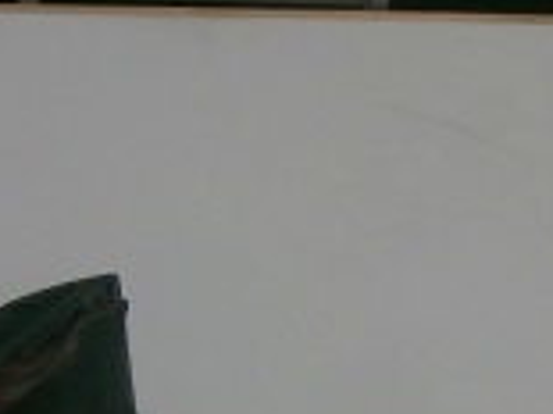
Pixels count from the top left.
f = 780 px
pixel x=515, y=255 z distance from camera: 24.9 centimeters.
pixel x=19, y=205 distance from viewpoint: 25.6 centimeters.
depth at pixel x=451, y=87: 38.3 centimeters.
farthest of pixel x=515, y=401 and pixel x=551, y=215: Pixel x=551, y=215.
